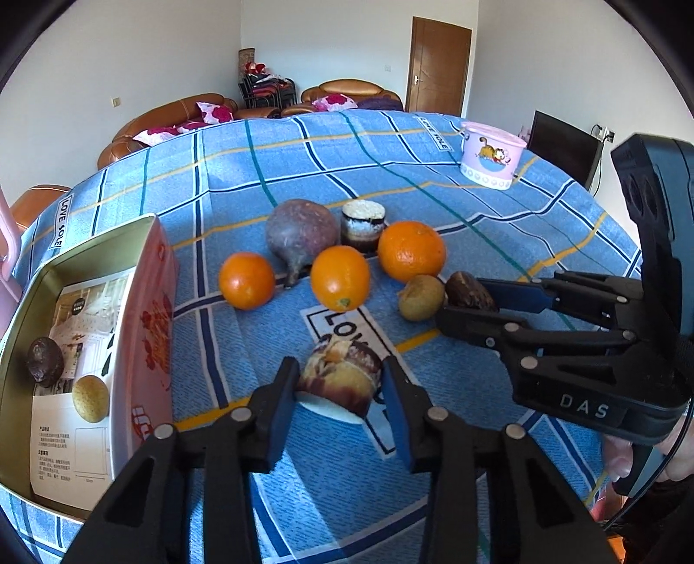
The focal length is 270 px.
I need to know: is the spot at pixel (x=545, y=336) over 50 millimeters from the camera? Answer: Yep
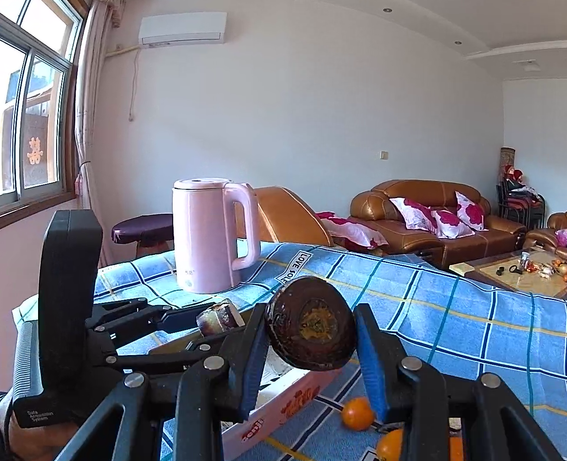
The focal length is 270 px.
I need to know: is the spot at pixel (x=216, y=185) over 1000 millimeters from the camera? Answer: Nope
